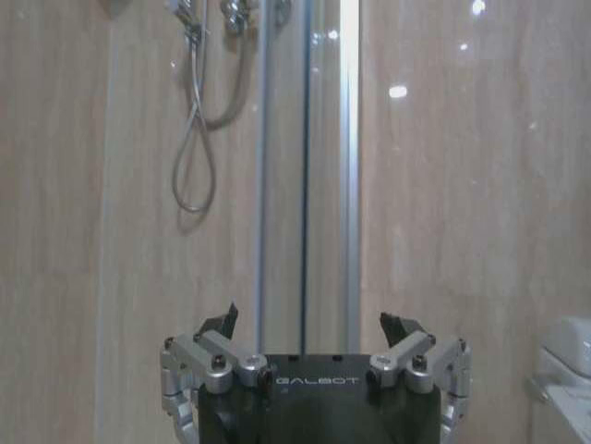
> Which sits in front relative to the camera, point (522,279) or point (97,138)?
a) point (97,138)
b) point (522,279)
b
> Which sits in front relative to the camera, point (146,299) or point (457,121)?
a) point (146,299)
b) point (457,121)
b
> Which sits in front relative to the camera, point (182,222) or point (560,354)?
a) point (560,354)
b) point (182,222)
a
> Give me the depth of point (236,54).
a) 2389 mm
b) 1491 mm
c) 3826 mm
d) 931 mm
d
